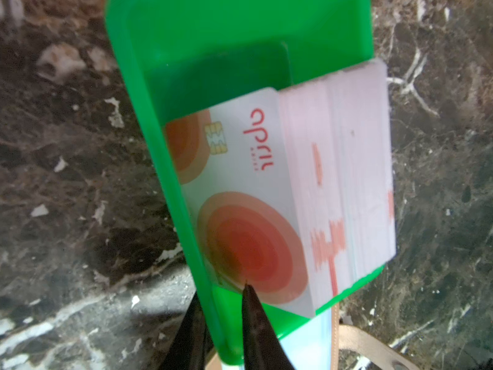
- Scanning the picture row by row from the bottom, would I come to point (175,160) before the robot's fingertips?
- No.
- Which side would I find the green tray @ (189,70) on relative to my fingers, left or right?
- Relative to the end effector, the green tray @ (189,70) falls on the left.
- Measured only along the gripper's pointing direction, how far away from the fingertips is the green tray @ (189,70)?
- Along where the gripper points, the separation between its tips and the green tray @ (189,70) is 2.0in.
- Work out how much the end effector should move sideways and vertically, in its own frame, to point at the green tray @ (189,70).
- To line the gripper up with the green tray @ (189,70) in its own frame, it should move 0.7in to the left and 3.4in up.
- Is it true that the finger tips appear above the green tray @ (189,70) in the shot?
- No.
